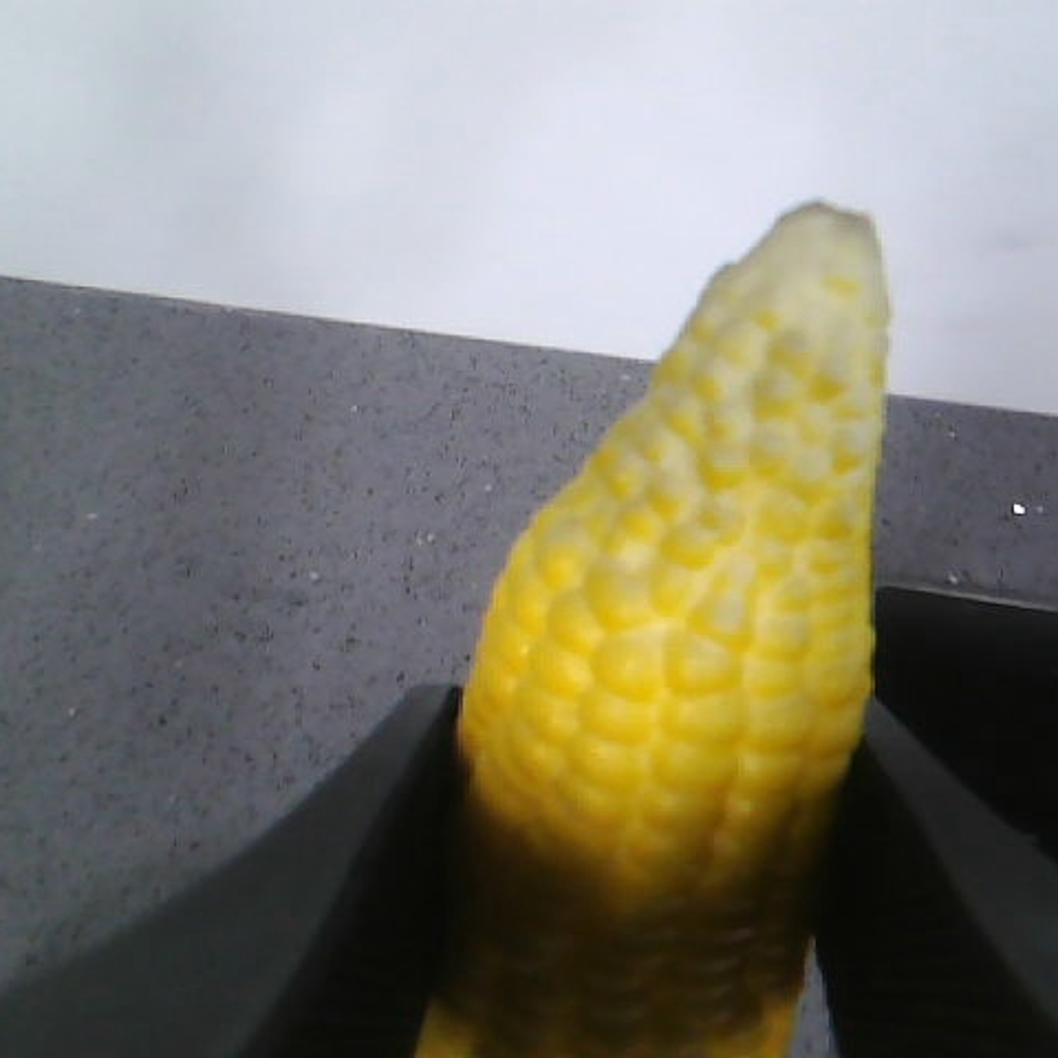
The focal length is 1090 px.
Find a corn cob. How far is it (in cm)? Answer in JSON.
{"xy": [666, 695], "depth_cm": 9.2}
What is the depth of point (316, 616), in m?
0.471
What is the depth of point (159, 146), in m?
0.499
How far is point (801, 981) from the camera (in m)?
0.110
